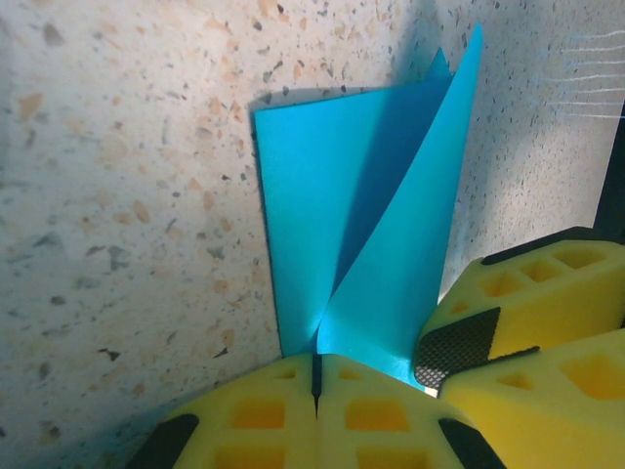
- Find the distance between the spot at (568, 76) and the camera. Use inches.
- ~9.2 inches.
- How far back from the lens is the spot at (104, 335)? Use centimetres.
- ~5.6 centimetres.
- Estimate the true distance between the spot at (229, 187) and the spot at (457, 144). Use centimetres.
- ~7.3 centimetres.
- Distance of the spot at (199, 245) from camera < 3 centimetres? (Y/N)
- N.
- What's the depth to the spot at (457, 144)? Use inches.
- ~4.3 inches.
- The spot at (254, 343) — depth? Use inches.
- ~3.2 inches.
